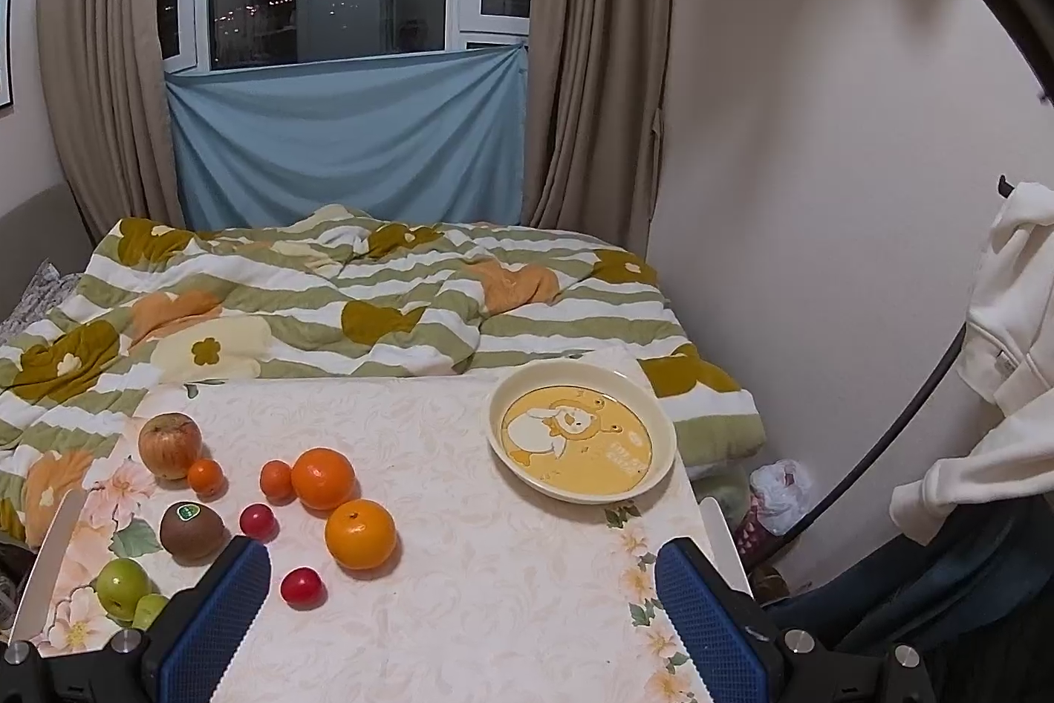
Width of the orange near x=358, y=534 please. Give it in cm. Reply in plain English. The orange near x=358, y=534 has a width of 5.7 centimeters.
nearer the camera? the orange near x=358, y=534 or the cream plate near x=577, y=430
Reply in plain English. From the camera's viewpoint, the closer of the orange near x=358, y=534 and the cream plate near x=577, y=430 is the orange.
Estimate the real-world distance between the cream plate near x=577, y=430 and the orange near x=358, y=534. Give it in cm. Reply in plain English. The distance separating the cream plate near x=577, y=430 and the orange near x=358, y=534 is roughly 25.7 centimeters.
